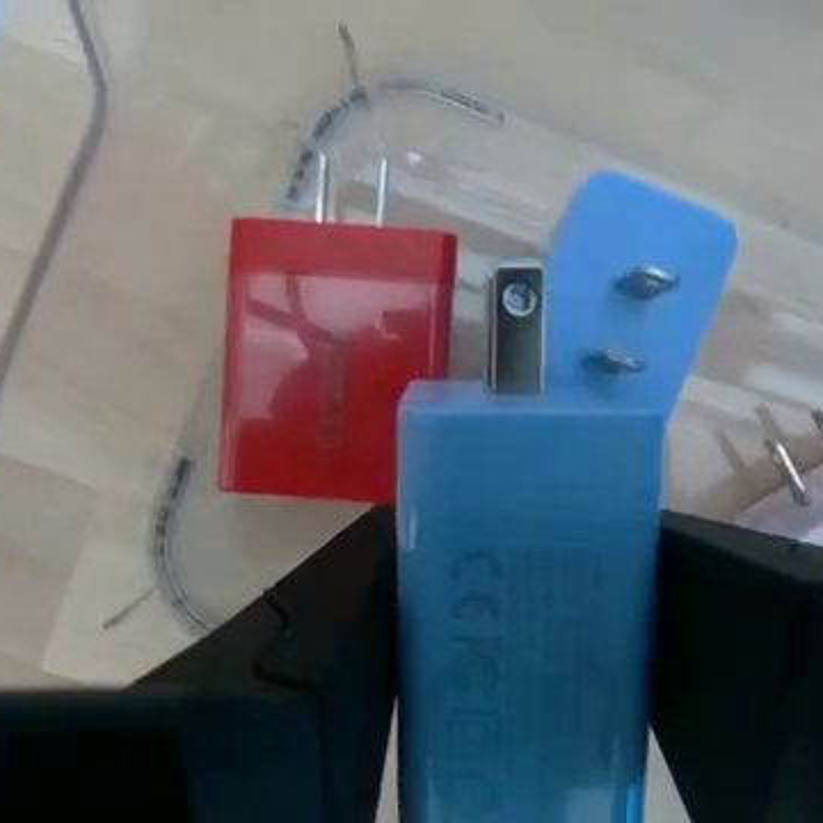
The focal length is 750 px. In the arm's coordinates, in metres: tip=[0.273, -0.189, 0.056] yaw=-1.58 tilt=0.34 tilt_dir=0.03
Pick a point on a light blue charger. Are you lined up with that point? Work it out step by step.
Light blue charger: at (526, 469)
Where the gripper would land: (512, 534)
Gap right in the picture ≈ -0.001 m
Gap up in the picture ≈ 0.013 m
Picture right, in the arm's axes = (cos(yaw), sin(yaw)) = (cos(-1.58), sin(-1.58)) = (-0.009, -1.000)
Picture up, in the arm's axes = (-sin(yaw), cos(yaw)) = (1.000, -0.009)
Move = gap right × picture right + gap up × picture up = -0.001 × (-0.009, -1.000) + 0.013 × (1.000, -0.009) = (0.013, 0.001) m
Goal = tip + move = (0.273, -0.189) + (0.013, 0.001) = (0.286, -0.188) m
Distance to move = √(0.013² + 0.001²) = 0.013 m
Lined up (within 0.02 m)? 0.013 < 0.02, so yes
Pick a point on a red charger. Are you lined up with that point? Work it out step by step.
Red charger: at (339, 305)
Where the gripper would land: (512, 534)
Gap right in the picture ≈ -0.031 m
Gap up in the picture ≈ 0.039 m
Picture right, in the arm's axes = (cos(yaw), sin(yaw)) = (cos(-1.58), sin(-1.58)) = (-0.009, -1.000)
Picture up, in the arm's axes = (-sin(yaw), cos(yaw)) = (1.000, -0.009)
Move = gap right × picture right + gap up × picture up = -0.031 × (-0.009, -1.000) + 0.039 × (1.000, -0.009) = (0.039, 0.031) m
Goal = tip + move = (0.273, -0.189) + (0.039, 0.031) = (0.312, -0.158) m
Distance to move = √(0.039² + 0.031²) = 0.050 m
Lined up (within 0.02 m)? 0.050 ≥ 0.02, so no
